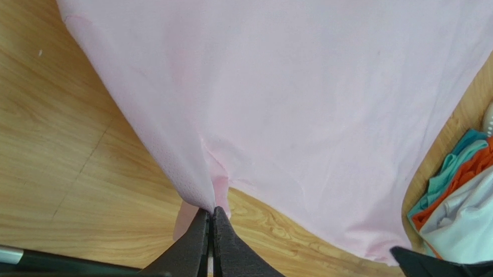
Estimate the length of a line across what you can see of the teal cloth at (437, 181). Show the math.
Physical size ≈ 20.1 cm
Opposite edges: (407, 214), (482, 133)
Size in pixels = √((482 − 407)² + (214 − 133)²) = 110 px
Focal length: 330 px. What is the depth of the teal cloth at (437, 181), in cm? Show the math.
Distance from the camera = focal length × physical size / size in pixels = 330 × 20.1 / 110 = 60.3 cm
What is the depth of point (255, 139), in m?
0.296
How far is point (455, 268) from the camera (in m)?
0.426
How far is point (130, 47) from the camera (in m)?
0.200
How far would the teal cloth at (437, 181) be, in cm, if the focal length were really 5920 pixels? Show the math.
Distance from the camera = focal length × physical size / size in pixels = 5920 × 20.1 / 110 = 1081.7 cm
